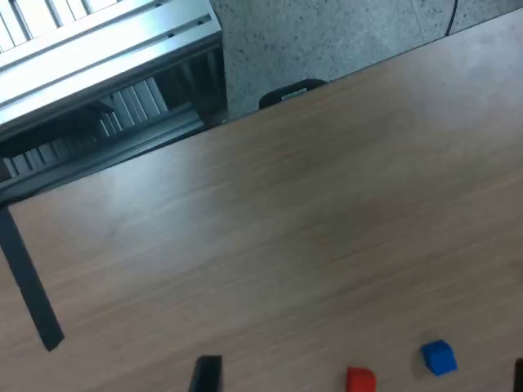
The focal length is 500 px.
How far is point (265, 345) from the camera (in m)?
0.544
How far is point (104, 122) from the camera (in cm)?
108.0
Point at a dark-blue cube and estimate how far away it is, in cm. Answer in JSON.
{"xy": [438, 354], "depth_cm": 52.9}
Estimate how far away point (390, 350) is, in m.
0.552
